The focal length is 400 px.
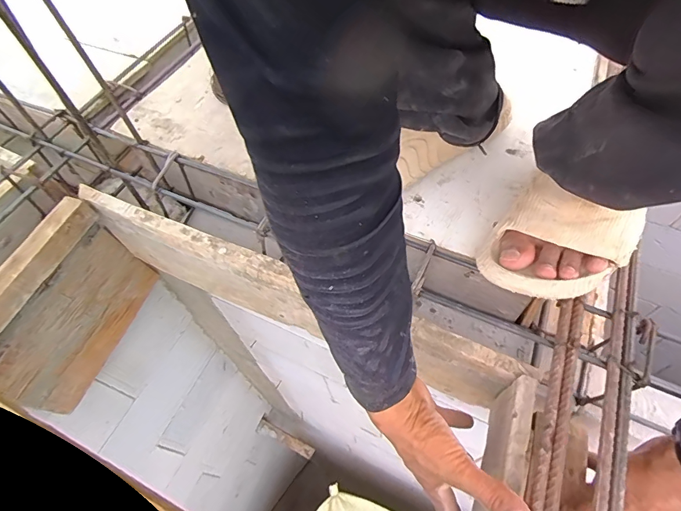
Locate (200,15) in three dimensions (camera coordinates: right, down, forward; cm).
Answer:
(-6.3, -10.9, 18.4)

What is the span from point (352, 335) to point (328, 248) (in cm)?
7.9

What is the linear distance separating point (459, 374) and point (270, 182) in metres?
0.359

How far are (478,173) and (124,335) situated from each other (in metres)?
0.691

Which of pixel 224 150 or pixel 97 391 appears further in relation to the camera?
pixel 97 391

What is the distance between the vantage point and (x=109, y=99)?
26.26 inches

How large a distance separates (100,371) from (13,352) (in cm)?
18.9

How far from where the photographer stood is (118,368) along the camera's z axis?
0.794 m

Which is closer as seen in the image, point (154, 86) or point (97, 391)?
point (154, 86)

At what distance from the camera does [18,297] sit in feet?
1.716

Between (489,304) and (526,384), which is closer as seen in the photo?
(526,384)

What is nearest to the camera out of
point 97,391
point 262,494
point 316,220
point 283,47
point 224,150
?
point 283,47

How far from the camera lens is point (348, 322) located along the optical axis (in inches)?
11.09

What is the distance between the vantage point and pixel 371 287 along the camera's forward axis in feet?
0.886

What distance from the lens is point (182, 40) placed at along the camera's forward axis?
78.0 centimetres

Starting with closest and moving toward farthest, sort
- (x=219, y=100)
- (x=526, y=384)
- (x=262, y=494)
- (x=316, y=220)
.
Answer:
(x=316, y=220) → (x=526, y=384) → (x=219, y=100) → (x=262, y=494)

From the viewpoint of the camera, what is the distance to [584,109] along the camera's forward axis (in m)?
0.387

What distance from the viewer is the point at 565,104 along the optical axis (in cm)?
64.9

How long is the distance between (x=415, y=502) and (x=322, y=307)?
8.529 ft

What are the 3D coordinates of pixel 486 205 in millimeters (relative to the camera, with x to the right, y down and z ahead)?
(180, -62, 493)

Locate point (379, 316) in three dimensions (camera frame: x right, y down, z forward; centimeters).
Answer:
(2.9, 4.4, 28.9)

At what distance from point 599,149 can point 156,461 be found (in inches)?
48.50

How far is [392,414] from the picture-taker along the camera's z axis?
1.087 ft
